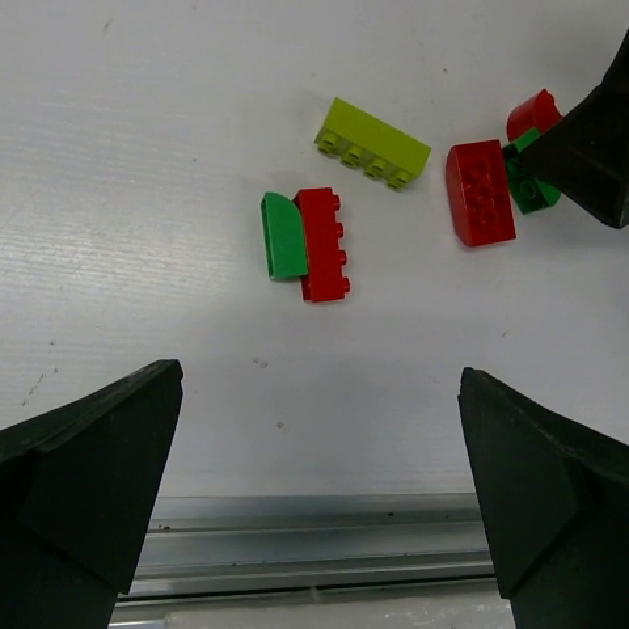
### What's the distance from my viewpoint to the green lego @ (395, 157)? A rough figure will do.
12 inches.

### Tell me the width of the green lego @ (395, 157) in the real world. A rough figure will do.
1 inch.

